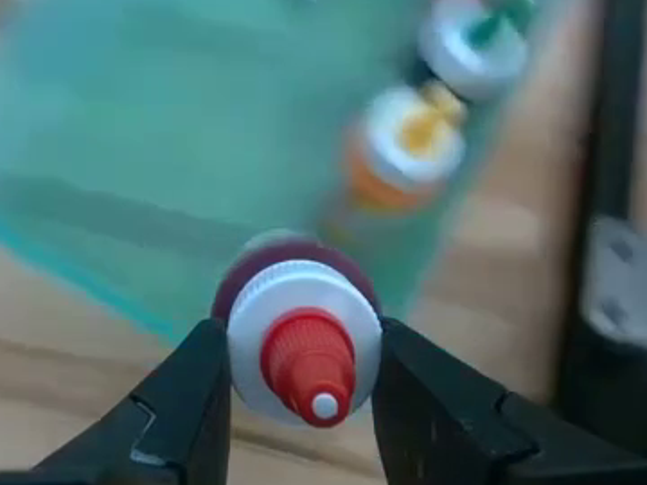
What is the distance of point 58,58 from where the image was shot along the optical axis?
0.891 feet

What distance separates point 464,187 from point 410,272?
0.171 ft

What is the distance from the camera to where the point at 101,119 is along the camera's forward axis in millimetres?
270

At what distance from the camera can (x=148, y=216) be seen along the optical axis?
0.266 meters

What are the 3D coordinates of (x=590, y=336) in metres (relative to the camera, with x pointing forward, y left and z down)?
(0.275, -0.118, 0.042)

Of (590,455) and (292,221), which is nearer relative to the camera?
(590,455)

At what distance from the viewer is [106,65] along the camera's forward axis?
276 mm

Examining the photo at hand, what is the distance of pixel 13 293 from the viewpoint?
24.7 cm

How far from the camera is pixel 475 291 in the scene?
29.1 centimetres

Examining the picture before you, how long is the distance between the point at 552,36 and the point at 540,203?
94 millimetres

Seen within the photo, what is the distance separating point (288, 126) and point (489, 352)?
0.475 ft

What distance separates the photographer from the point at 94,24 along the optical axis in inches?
10.96

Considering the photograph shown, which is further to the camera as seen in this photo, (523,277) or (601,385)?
(523,277)

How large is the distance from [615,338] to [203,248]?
0.615 ft

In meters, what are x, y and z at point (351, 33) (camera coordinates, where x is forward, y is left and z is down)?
(0.304, -0.013, -0.107)

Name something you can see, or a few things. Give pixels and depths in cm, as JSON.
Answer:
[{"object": "red-tipped food coloring bottle", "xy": [301, 351], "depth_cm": 9.1}, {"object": "teal tray", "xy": [169, 130], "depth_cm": 27.6}]

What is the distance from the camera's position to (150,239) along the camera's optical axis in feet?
0.866

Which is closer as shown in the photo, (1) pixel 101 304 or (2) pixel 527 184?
(1) pixel 101 304
